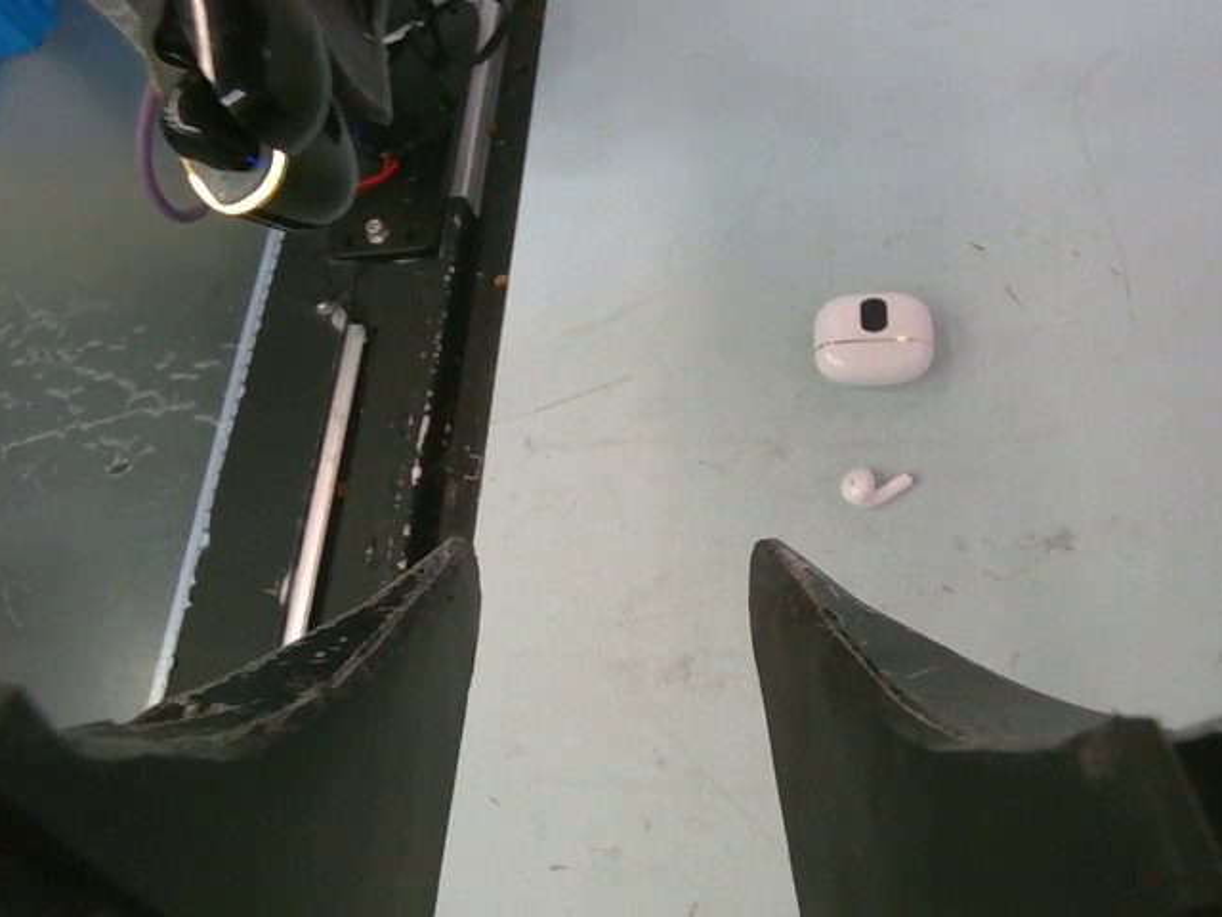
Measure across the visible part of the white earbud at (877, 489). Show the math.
Actual size ≈ 2.8 cm
Endpoints: (840, 486), (903, 492)
Apparent size = √((903 − 840)² + (492 − 486)²) = 63 px
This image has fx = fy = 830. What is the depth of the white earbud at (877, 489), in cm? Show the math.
Depth = focal length × actual size / apparent size = 830 × 2.8 / 63 = 36.9 cm
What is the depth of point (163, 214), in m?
0.540
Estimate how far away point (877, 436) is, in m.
0.382
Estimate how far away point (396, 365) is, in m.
0.455
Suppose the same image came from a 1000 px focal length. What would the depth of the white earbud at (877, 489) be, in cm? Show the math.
Depth = focal length × actual size / apparent size = 1000 × 2.8 / 63 = 44.4 cm
